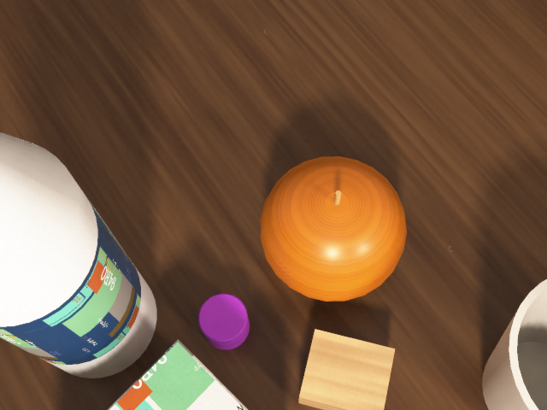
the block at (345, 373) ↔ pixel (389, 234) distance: 3 inches
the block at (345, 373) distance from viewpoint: 12 inches
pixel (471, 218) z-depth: 14 inches
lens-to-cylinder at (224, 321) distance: 13 inches
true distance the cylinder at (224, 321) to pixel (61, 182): 5 inches
